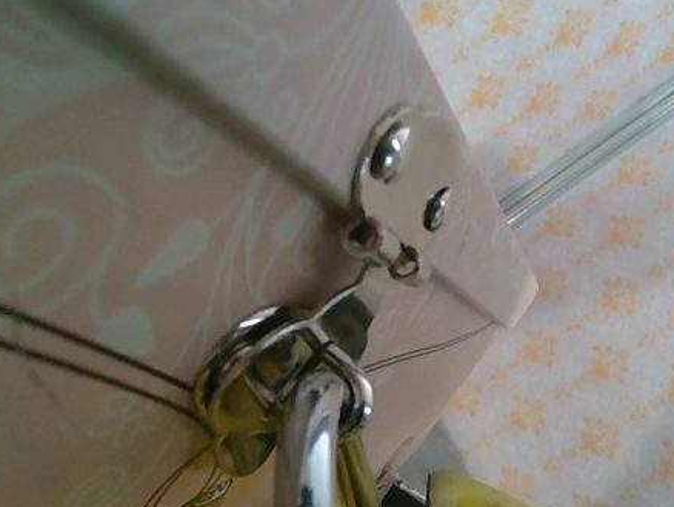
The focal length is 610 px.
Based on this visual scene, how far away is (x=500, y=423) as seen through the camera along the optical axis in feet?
2.554

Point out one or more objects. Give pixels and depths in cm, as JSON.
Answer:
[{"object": "silver shackle", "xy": [310, 492], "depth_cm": 5.9}]

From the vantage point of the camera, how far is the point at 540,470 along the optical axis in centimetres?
72.5

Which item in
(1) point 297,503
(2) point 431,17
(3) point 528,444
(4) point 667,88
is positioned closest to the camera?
(1) point 297,503

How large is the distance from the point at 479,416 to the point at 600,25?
20.42 inches

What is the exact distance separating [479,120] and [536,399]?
1.211 feet

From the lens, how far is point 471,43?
26.86 inches

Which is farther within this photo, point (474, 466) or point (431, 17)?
point (474, 466)

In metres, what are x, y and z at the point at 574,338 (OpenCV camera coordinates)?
(0.316, 0.112, 0.773)

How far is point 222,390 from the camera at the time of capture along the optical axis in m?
0.070

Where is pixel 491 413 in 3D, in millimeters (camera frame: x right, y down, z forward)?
(209, 216, 792)

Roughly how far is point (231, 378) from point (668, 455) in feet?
2.426

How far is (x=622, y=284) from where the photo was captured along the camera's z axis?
30.32 inches

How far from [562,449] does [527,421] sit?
5.8cm

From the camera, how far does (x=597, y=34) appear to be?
0.727 metres

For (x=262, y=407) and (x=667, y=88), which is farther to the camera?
(x=667, y=88)

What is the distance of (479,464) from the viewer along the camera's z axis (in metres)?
0.770

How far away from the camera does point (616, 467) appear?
67.9 centimetres
